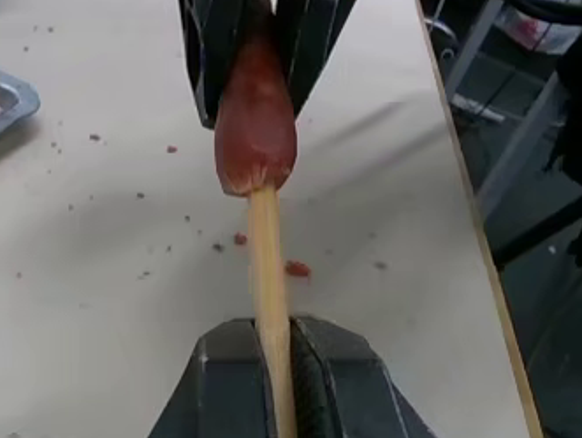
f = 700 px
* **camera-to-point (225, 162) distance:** 5 inches
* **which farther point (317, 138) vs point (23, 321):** Point (317, 138)
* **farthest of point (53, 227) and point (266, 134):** Point (53, 227)
